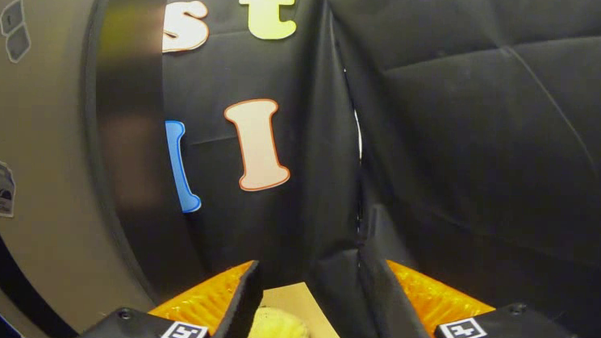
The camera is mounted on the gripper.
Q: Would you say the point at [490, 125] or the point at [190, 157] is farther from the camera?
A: the point at [190, 157]
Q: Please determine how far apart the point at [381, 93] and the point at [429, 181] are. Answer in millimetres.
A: 297 mm
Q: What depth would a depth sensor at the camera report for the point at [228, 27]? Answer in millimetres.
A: 729 mm
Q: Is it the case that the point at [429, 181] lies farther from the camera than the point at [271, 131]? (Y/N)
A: N
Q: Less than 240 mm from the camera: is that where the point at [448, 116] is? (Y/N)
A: N
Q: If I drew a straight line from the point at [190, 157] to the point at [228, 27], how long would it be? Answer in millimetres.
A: 505 mm
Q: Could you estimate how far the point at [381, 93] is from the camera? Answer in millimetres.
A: 643 mm
